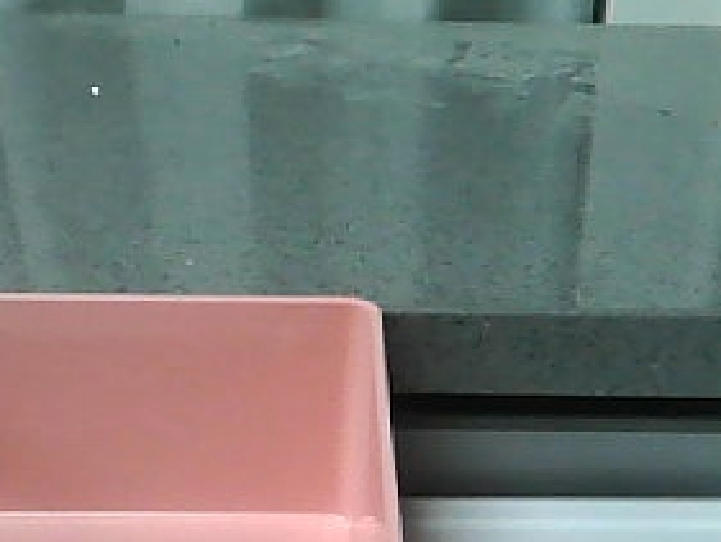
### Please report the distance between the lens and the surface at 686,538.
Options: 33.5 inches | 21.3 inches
21.3 inches

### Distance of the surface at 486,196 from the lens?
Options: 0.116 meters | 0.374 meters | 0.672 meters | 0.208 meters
0.672 meters

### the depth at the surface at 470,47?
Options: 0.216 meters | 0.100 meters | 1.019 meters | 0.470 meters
1.019 meters

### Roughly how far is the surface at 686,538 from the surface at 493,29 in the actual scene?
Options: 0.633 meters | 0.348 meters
0.633 meters

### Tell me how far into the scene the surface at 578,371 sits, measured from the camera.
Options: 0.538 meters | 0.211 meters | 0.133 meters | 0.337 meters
0.538 meters

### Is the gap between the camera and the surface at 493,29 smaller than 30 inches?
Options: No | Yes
No

